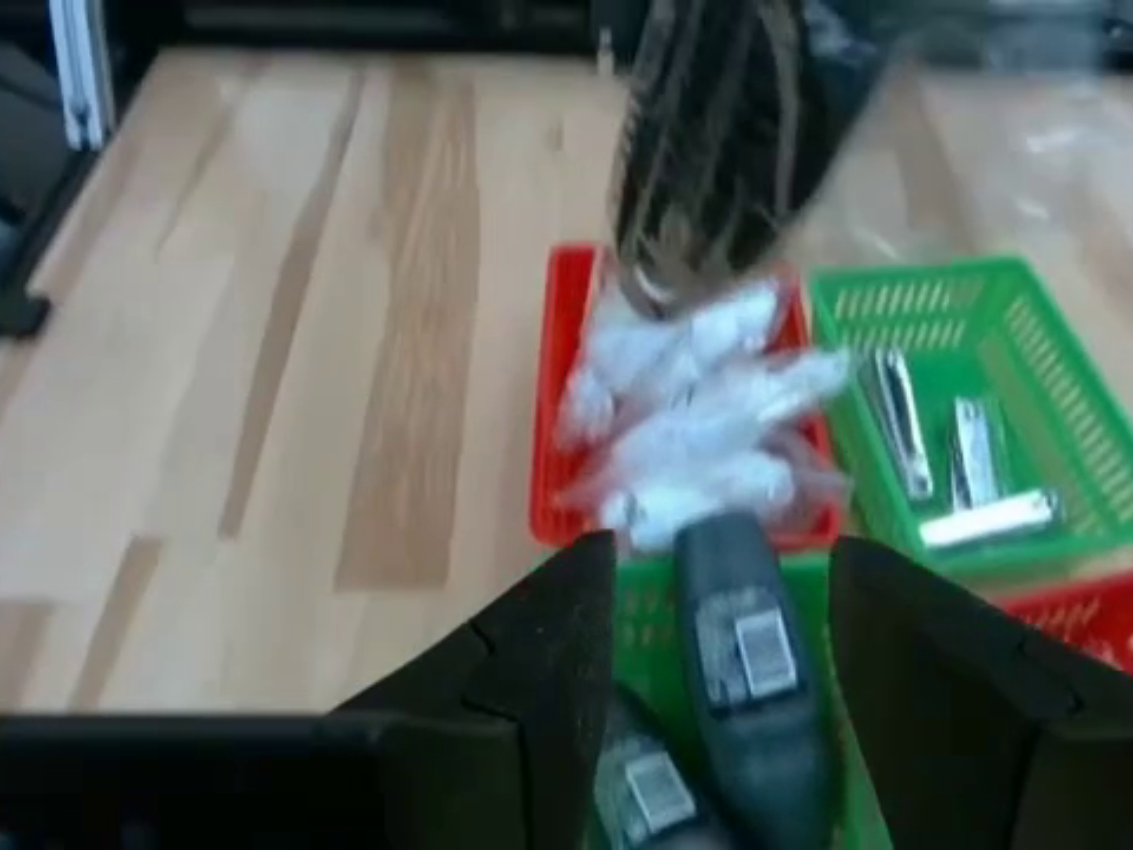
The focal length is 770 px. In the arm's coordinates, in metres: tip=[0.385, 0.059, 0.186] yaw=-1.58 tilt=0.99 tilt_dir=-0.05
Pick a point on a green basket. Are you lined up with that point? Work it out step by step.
Green basket: pixel (966, 315)
Where the gripper would land, going straight down: (650, 795)
Error right in the image ≈ 0.161 m
Error up in the image ≈ 0.228 m
Image right, in the arm's axes = (cos(yaw), sin(yaw)) = (cos(-1.58), sin(-1.58)) = (-0.009, -1.000)
Image up, in the arm's axes = (-sin(yaw), cos(yaw)) = (1.000, -0.009)
Move = error right · image right + error up · image up = 0.161 · (-0.009, -1.000) + 0.228 · (1.000, -0.009) = (0.227, -0.163) m
Target = tip + move = (0.385, 0.059) + (0.227, -0.163) = (0.612, -0.104) m
Length of the move = √(0.227² + (-0.163)²) = 0.279 m
Lined up (within 0.02 m)? 0.279 ≥ 0.02, so no
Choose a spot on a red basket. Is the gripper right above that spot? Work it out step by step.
Red basket: pixel (558, 522)
Where the gripper would land, going straight down: (650, 795)
Error right in the image ≈ -0.036 m
Error up in the image ≈ 0.089 m
Image right, in the arm's axes = (cos(yaw), sin(yaw)) = (cos(-1.58), sin(-1.58)) = (-0.009, -1.000)
Image up, in the arm's axes = (-sin(yaw), cos(yaw)) = (1.000, -0.009)
Move = error right · image right + error up · image up = -0.036 · (-0.009, -1.000) + 0.089 · (1.000, -0.009) = (0.089, 0.035) m
Target = tip + move = (0.385, 0.059) + (0.089, 0.035) = (0.474, 0.094) m
Length of the move = √(0.089² + 0.035²) = 0.096 m
Lined up (within 0.02 m)? 0.096 ≥ 0.02, so no
